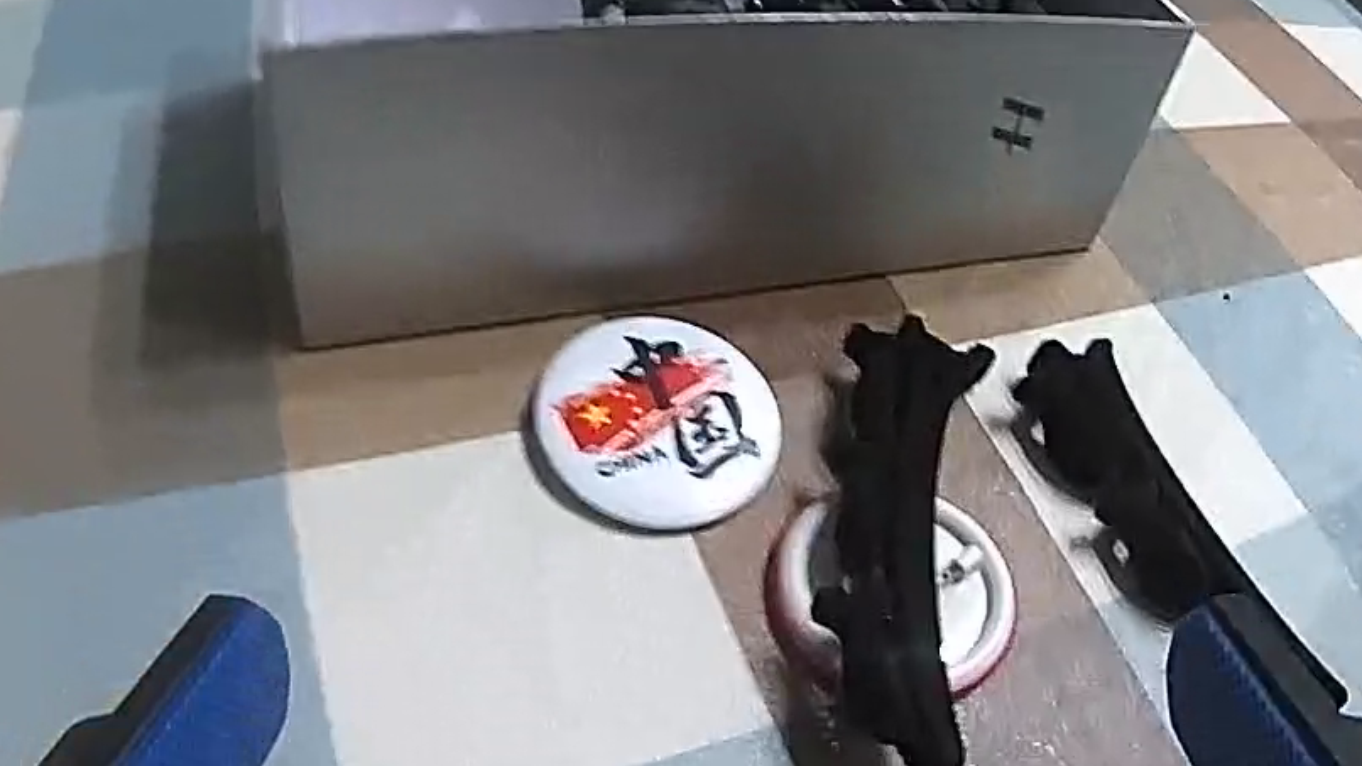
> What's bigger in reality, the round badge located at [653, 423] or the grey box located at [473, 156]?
the grey box
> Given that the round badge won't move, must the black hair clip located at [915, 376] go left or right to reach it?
left
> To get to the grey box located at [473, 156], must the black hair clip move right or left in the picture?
left
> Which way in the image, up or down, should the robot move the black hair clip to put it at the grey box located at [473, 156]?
up
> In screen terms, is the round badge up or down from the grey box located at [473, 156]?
down
